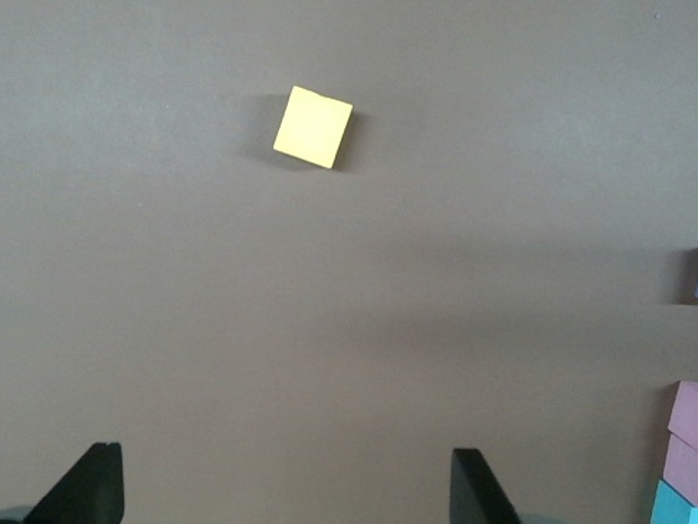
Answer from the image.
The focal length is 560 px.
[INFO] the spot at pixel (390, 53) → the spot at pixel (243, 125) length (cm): 17
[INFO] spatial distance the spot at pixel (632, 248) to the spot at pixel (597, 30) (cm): 24
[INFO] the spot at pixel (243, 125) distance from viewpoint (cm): 58
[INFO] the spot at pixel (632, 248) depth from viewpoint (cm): 63
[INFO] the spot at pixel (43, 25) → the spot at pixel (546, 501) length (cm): 77
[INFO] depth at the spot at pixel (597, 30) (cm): 59
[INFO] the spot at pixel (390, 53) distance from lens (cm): 58
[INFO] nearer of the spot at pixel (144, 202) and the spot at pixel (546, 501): spot at pixel (144, 202)
